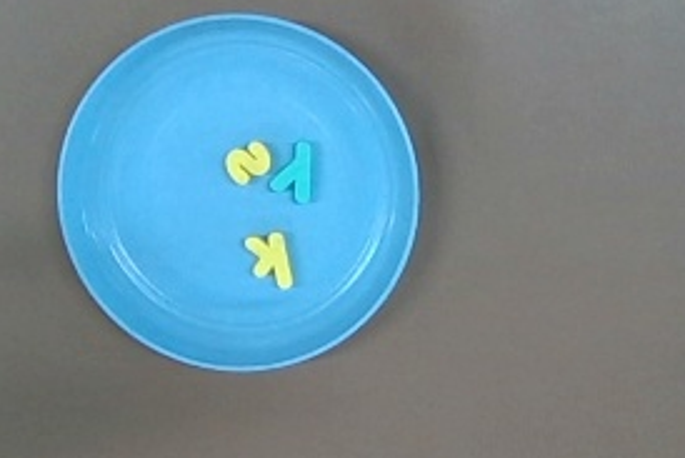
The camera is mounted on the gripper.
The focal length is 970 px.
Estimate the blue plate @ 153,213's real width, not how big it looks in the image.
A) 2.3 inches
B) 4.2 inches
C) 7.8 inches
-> C) 7.8 inches
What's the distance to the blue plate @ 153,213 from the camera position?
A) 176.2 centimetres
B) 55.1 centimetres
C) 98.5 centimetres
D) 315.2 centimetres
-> B) 55.1 centimetres
